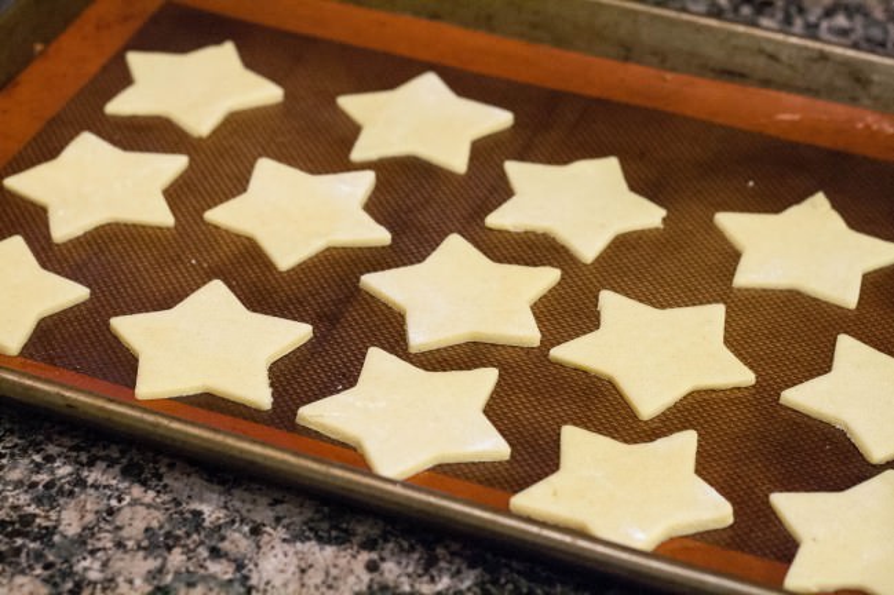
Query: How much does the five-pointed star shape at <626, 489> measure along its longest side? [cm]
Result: 7.1
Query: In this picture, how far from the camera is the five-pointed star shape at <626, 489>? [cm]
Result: 54.2
